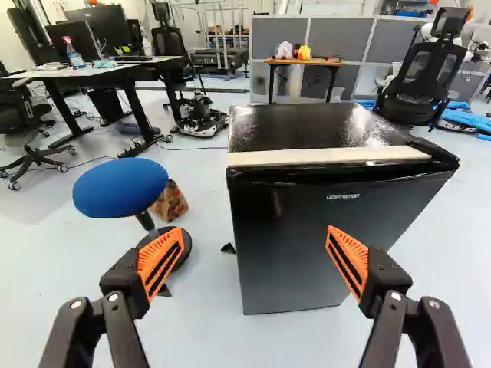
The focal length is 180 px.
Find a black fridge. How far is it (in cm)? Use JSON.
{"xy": [322, 222], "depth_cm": 42.5}
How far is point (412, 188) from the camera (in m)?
0.38
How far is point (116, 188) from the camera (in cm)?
59.4
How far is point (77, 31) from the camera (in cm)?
132.3
